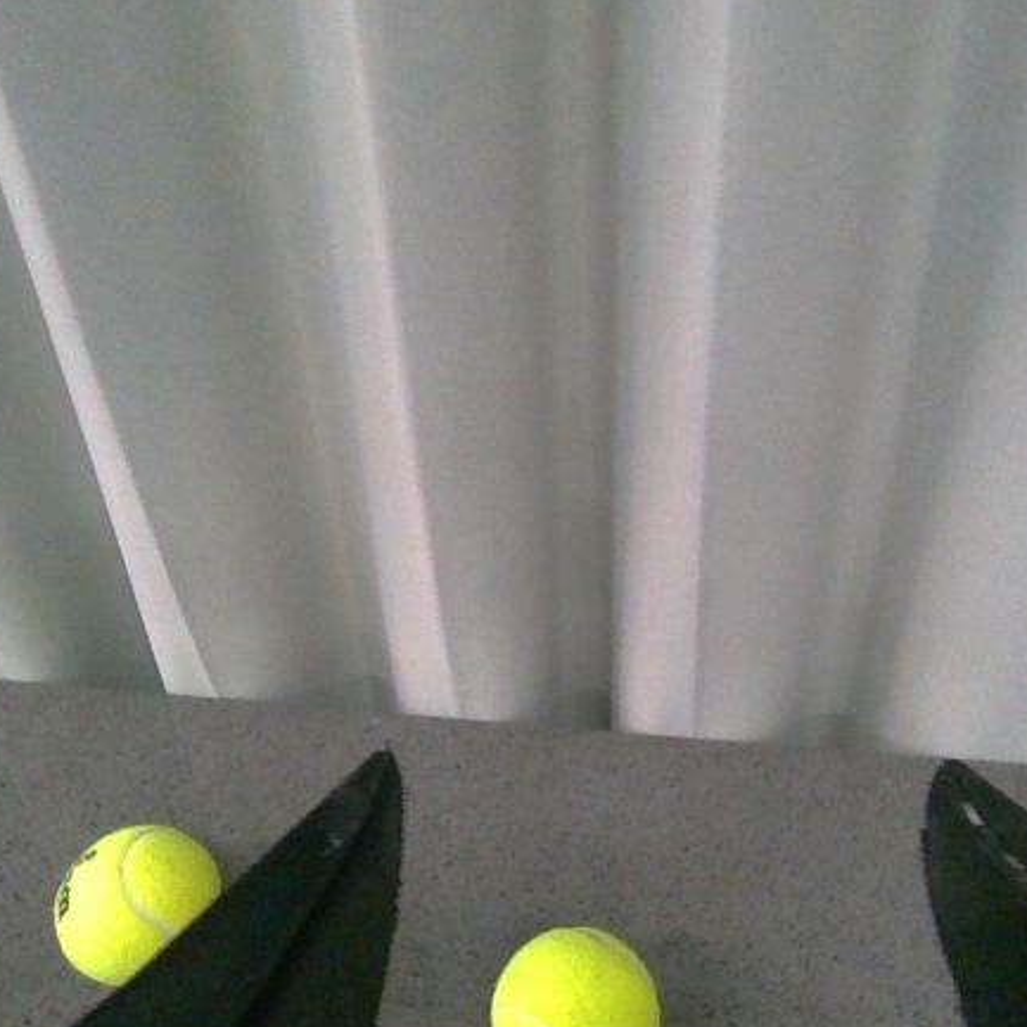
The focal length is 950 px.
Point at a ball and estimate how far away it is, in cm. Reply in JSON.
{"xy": [575, 999], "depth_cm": 36.2}
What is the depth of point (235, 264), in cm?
47.2
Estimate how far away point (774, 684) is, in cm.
55.5
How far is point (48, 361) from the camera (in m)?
0.513
